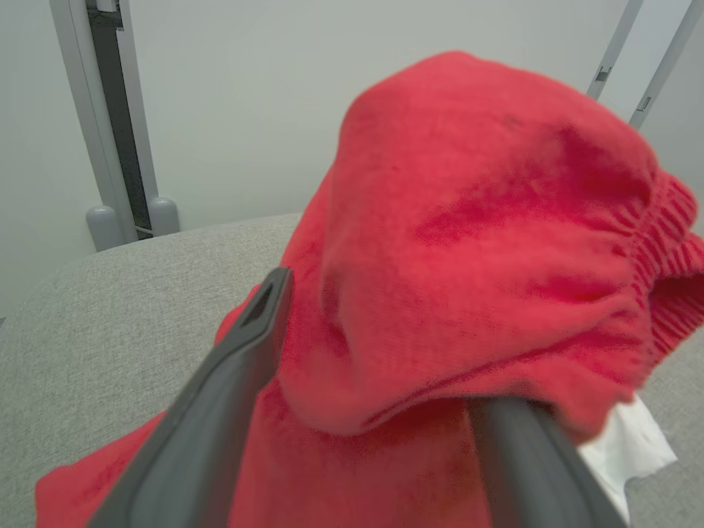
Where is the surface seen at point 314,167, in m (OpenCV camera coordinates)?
(-0.068, -0.174, 0.644)

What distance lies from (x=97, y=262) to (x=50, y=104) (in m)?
0.27

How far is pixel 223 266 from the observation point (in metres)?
0.28

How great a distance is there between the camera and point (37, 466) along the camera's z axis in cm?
16.3

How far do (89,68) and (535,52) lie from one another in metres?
0.81

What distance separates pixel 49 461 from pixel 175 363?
2.67 inches

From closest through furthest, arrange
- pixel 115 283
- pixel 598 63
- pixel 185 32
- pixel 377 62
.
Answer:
pixel 115 283 < pixel 185 32 < pixel 377 62 < pixel 598 63

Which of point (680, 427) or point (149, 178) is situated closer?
point (680, 427)

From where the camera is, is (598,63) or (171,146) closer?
(171,146)

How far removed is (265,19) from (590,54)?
814 mm

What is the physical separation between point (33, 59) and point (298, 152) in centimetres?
34.7

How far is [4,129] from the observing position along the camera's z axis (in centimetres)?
40.3

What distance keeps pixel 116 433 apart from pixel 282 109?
0.50 meters

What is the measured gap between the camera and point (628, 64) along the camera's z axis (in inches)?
32.54

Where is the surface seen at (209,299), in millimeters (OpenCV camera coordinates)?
(-97, 24, 248)

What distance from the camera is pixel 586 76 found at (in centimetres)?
87.0

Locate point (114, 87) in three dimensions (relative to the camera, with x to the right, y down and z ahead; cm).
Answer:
(-29.2, -21.7, 43.6)

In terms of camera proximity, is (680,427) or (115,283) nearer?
(680,427)

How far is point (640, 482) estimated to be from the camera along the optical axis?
0.17 metres

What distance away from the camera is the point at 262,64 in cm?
49.9

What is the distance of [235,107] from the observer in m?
0.52

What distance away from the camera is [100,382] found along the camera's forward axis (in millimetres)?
196

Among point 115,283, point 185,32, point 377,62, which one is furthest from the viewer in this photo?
point 377,62
